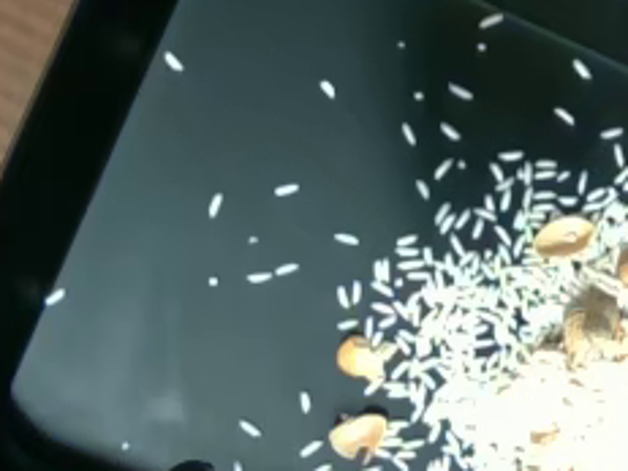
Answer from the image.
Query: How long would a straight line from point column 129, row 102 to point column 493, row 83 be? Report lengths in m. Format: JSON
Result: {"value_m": 0.099}
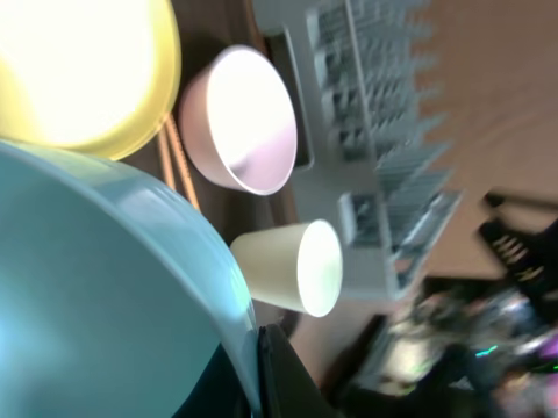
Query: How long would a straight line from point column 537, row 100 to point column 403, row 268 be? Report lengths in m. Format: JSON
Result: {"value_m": 0.484}
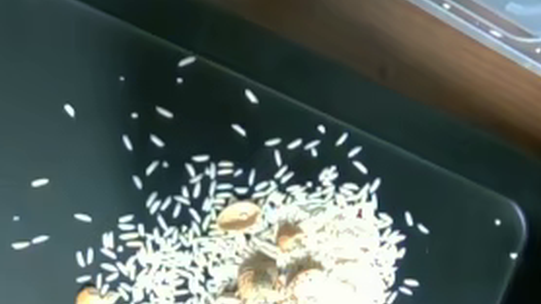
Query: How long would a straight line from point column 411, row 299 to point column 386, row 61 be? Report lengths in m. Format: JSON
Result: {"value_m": 0.100}
